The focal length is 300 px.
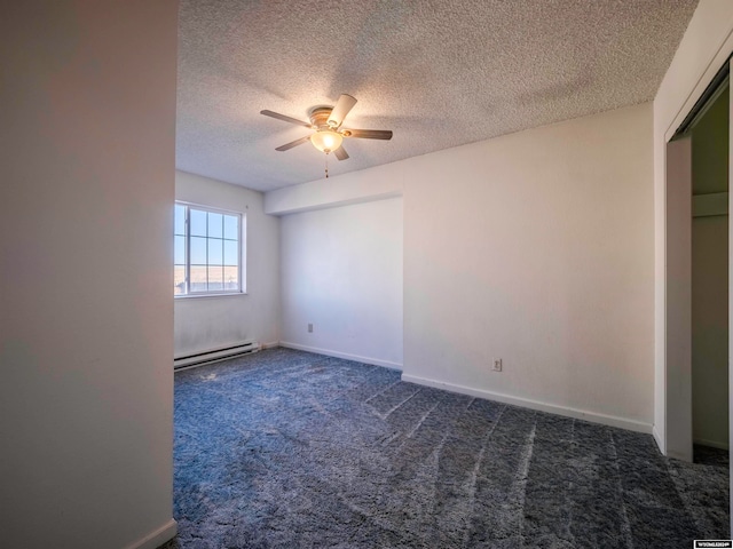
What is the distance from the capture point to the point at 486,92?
2.26 meters

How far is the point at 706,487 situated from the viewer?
5.69 ft

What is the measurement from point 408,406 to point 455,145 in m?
2.69

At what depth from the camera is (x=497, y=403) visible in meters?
2.93

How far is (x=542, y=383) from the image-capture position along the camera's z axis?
276 centimetres

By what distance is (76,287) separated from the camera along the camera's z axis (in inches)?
44.9

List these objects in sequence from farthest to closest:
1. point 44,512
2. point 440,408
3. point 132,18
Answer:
point 440,408 → point 132,18 → point 44,512

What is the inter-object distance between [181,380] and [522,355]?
3.76 m

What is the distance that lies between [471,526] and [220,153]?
3.90m

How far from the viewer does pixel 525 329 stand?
2.84 metres

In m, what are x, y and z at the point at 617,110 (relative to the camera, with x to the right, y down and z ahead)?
(2.03, -1.32, 2.45)

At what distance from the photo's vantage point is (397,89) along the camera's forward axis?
7.28ft

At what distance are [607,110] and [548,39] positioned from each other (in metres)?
1.19

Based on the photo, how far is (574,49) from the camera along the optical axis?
5.95 ft

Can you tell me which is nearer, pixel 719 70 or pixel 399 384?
pixel 719 70

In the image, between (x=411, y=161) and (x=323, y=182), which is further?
(x=323, y=182)

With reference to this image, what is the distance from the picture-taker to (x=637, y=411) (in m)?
2.39

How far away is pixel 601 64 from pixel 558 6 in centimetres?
69

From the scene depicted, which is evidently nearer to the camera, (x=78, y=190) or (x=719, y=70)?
(x=78, y=190)

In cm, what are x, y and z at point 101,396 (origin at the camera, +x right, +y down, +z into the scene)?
(-104, 48, 120)

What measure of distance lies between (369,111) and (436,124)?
65 cm

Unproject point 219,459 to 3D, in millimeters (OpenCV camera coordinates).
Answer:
(-994, 1249, 2055)

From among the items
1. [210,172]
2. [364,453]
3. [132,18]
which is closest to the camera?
[132,18]
